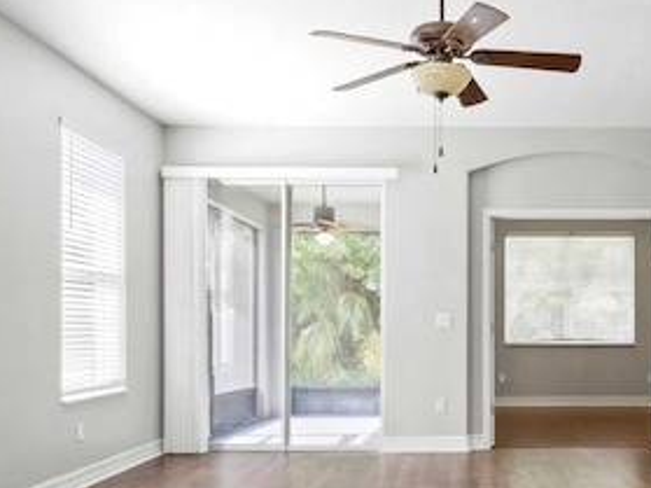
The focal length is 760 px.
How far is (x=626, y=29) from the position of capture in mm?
4355

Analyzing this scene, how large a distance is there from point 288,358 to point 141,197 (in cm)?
175

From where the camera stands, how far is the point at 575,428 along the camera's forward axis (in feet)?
25.0

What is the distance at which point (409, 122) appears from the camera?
21.4 feet

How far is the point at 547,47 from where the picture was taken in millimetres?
4703

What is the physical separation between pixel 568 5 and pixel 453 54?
33.2 inches

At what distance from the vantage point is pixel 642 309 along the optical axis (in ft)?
31.6

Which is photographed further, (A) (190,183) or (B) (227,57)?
(A) (190,183)

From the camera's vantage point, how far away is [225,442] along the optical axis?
6.67 metres

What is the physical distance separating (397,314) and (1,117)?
10.7ft

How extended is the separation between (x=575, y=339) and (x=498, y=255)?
153 centimetres

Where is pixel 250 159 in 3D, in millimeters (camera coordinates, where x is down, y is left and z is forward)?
(-690, 597, 6846)

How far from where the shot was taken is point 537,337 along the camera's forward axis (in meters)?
9.86

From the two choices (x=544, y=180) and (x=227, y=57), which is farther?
(x=544, y=180)

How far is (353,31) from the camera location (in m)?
4.65

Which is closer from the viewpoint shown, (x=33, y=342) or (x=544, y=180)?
(x=33, y=342)

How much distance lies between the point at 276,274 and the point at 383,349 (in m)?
1.14

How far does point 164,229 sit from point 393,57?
8.92 feet

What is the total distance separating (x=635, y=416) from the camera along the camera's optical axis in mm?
8478

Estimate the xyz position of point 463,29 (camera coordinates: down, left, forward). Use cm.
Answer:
(-96, -63, 351)

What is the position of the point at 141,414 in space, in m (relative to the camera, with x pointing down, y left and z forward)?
(1.37, 1.43, 6.28)
